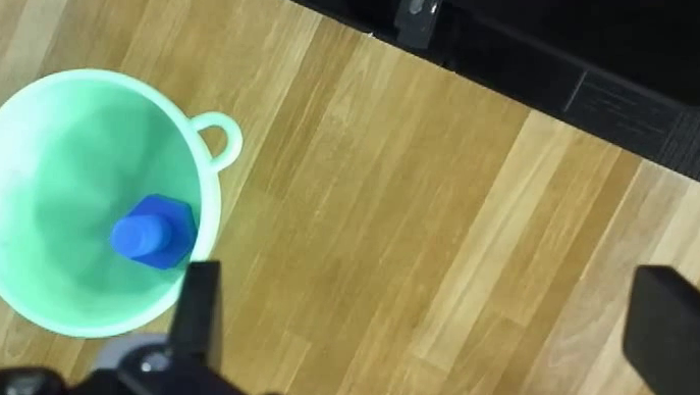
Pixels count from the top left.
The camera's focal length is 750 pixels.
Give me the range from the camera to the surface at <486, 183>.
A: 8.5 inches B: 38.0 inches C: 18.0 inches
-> C
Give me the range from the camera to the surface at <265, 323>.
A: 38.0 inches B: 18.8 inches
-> B
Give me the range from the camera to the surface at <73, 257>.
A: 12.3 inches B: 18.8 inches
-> B
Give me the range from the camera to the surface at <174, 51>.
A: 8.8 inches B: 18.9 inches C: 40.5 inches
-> B
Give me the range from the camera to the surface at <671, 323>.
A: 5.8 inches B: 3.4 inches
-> A
